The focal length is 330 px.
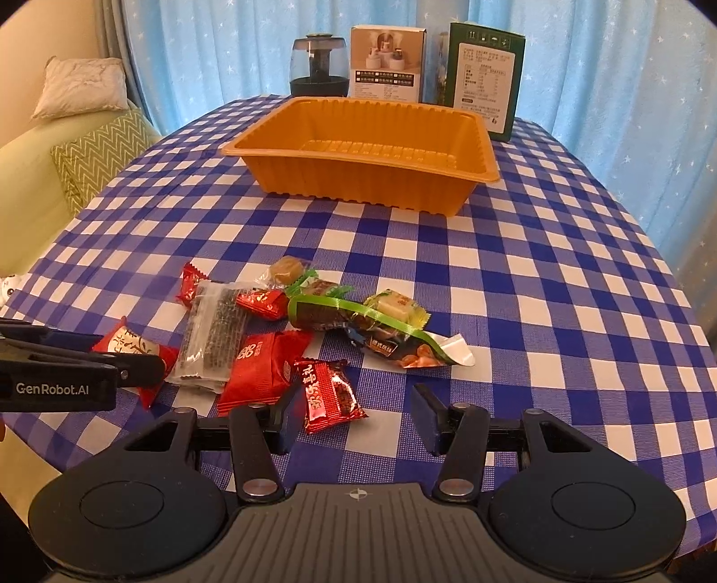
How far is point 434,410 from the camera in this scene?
9.4 centimetres

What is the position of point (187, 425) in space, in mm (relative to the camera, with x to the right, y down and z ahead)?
(-44, 30, 76)

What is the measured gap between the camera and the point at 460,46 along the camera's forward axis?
1.264 ft

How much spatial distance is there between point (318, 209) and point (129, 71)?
4.894 ft

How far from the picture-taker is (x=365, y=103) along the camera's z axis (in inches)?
15.90

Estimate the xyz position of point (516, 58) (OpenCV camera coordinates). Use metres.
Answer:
(0.256, -0.407, 0.380)

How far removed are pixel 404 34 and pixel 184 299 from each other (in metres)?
0.573

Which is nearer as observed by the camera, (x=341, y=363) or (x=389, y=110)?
(x=341, y=363)

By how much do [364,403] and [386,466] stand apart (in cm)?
4.0

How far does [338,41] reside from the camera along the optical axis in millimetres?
522

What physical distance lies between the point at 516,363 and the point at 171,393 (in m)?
0.231

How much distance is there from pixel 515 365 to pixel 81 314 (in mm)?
365

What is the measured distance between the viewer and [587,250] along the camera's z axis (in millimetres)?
297

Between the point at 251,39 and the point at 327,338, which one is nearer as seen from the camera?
the point at 327,338

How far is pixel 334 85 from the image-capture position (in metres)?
0.575

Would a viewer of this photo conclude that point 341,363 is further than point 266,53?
No

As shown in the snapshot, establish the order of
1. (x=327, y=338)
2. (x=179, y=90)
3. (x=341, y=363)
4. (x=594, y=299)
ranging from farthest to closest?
(x=179, y=90) > (x=594, y=299) > (x=327, y=338) > (x=341, y=363)

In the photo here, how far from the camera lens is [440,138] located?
41.0cm

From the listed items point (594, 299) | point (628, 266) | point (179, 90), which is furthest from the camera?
point (179, 90)

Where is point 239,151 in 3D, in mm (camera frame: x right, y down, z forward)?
(-118, -159, 294)

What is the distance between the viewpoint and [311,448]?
17.2 centimetres

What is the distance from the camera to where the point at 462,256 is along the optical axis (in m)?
0.283

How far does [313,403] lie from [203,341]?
82 mm
